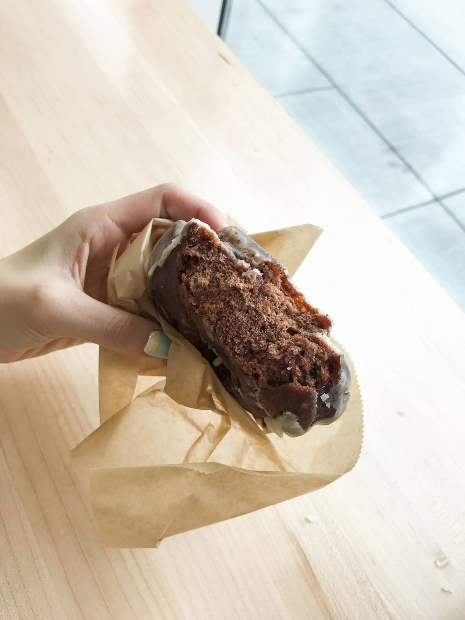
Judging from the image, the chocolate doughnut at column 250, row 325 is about 8.9 cm long.
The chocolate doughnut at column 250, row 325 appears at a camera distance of 29.8 cm.
